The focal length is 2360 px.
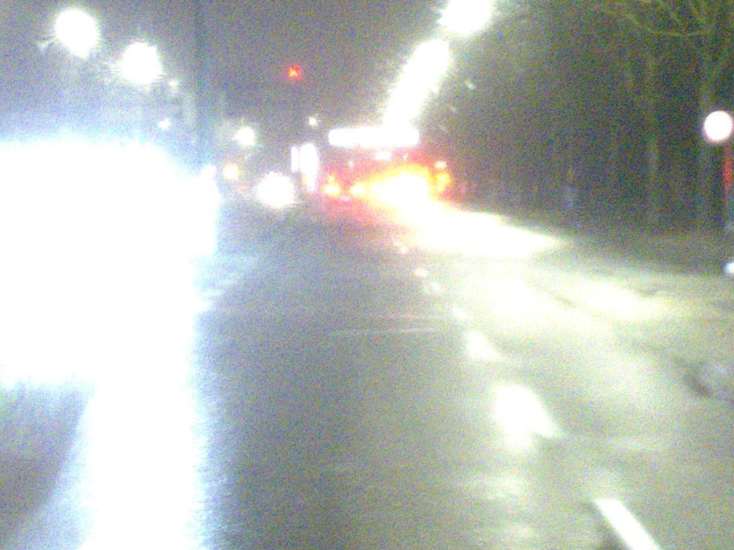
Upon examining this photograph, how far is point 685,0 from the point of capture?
56788 millimetres

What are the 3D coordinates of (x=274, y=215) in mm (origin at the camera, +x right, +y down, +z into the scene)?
(-1646, -1067, 42370)

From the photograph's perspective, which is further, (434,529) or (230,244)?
(230,244)

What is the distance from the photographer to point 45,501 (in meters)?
11.8

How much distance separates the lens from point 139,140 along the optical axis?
42088mm

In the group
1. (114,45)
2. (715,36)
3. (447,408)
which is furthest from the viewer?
(715,36)

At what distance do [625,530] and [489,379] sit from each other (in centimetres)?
756

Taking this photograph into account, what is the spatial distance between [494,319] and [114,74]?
18.3 m

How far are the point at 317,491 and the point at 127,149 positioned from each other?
3051 cm

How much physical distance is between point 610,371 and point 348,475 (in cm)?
652

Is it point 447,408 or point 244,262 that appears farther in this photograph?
point 244,262

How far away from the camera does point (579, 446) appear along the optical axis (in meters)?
13.9

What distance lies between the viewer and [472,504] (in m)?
11.6

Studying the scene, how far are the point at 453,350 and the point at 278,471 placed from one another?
8496 millimetres

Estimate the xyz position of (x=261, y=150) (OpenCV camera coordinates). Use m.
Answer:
(-1.88, -2.21, 42.22)

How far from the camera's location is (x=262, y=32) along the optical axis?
42152 millimetres

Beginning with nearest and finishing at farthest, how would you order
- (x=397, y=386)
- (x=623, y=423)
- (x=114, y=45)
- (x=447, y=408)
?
(x=623, y=423), (x=447, y=408), (x=397, y=386), (x=114, y=45)

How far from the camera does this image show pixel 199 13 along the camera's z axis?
42.0 metres

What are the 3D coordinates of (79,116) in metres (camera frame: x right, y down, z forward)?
(-5.10, -2.79, 41.96)

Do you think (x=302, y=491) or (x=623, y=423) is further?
(x=623, y=423)

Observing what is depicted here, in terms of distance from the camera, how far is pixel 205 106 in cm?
4535

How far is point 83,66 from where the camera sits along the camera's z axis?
42.0m

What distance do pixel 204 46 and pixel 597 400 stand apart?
85.6 feet
